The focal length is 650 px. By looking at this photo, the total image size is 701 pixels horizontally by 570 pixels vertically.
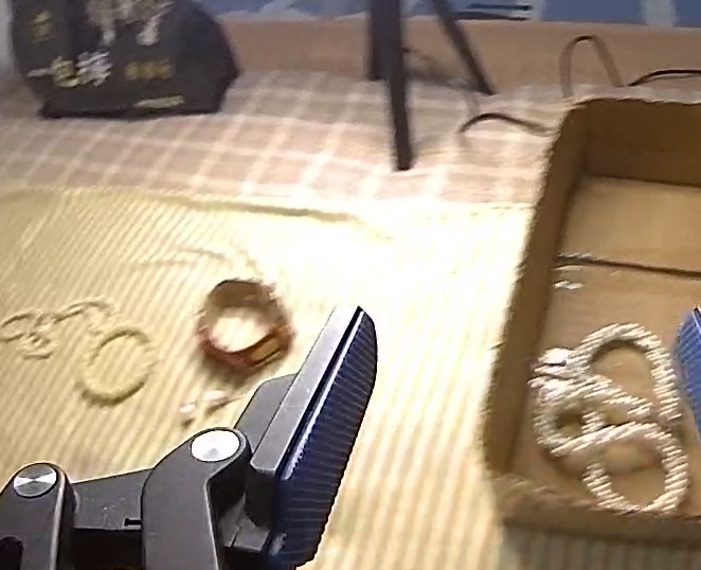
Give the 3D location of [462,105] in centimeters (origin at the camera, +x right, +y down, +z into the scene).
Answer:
(9.0, -14.6, 51.2)

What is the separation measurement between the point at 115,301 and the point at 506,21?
0.437 m

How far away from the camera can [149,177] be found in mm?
525

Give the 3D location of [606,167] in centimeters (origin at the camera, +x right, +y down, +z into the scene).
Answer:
(17.0, -7.7, 40.6)

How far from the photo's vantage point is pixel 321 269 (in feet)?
1.377

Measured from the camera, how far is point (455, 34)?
1.574 ft

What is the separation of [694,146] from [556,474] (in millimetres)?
231

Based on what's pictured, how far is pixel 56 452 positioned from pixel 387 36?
0.361 meters

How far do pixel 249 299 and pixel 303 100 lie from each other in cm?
22.3

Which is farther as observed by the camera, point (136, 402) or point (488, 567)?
point (136, 402)

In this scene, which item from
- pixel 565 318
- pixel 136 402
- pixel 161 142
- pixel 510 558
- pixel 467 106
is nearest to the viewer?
pixel 510 558

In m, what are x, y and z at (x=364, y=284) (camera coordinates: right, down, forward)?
(0.009, 0.000, 0.404)

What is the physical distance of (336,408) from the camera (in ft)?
0.341

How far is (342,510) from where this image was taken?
31.7 centimetres

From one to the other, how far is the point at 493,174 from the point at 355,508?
25.4cm

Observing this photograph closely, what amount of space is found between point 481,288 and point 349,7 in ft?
1.405

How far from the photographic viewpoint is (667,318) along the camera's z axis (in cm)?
33.3

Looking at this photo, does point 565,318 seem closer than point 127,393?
Yes

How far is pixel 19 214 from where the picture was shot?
20.59 inches

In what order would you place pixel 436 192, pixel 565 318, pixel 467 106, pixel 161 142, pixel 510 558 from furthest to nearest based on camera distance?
1. pixel 161 142
2. pixel 467 106
3. pixel 436 192
4. pixel 565 318
5. pixel 510 558

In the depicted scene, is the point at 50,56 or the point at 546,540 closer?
the point at 546,540

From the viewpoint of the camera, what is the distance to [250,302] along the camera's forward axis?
413mm

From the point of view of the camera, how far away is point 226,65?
582 mm
